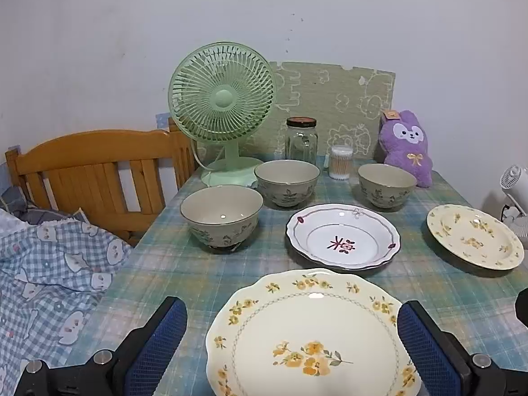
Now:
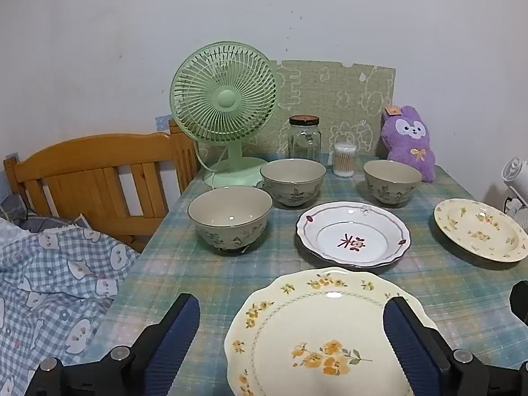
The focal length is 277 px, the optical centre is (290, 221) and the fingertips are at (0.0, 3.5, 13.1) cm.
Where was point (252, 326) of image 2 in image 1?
[235, 323]
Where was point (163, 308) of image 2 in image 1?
[151, 303]
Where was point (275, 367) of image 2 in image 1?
[256, 365]
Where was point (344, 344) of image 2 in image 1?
[325, 345]
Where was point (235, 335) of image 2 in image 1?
[218, 331]
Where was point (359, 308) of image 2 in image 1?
[343, 310]
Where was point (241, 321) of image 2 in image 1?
[224, 318]
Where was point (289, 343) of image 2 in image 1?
[271, 342]
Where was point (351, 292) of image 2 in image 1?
[336, 294]
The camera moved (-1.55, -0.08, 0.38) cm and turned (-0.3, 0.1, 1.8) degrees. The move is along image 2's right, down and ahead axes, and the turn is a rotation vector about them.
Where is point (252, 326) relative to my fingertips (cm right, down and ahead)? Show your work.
Same point in image 1: (235, 323)
Lens distortion: too large to triangulate
Depth: about 27.2 cm
Right of the camera: about -3.9 cm
Down from the camera: about 10.9 cm
Offset = (right, down, depth) - fingertips = (-3.9, 10.9, 27.2) - (0.0, 3.5, 13.1) = (-3.9, 7.4, 14.1) cm
Would closing now pinch that exact spot? no
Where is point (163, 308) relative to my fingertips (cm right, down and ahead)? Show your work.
Same point in image 1: (151, 303)
Lens distortion: too large to triangulate
Depth: about 31.3 cm
Right of the camera: about -16.2 cm
Down from the camera: about 11.1 cm
Offset = (right, down, depth) - fingertips = (-16.2, 11.1, 31.3) - (0.0, 3.5, 13.1) = (-16.2, 7.6, 18.2) cm
Would closing now pinch that exact spot? no
